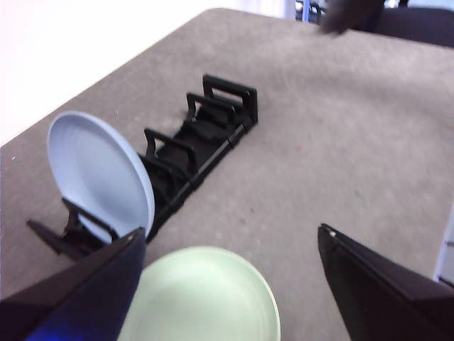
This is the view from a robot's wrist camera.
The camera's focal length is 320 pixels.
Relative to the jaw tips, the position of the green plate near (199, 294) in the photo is lower.
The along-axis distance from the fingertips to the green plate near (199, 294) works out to 22 cm.
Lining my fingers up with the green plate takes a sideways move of 4 cm to the left.
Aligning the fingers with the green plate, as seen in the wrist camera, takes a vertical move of 22 cm down.
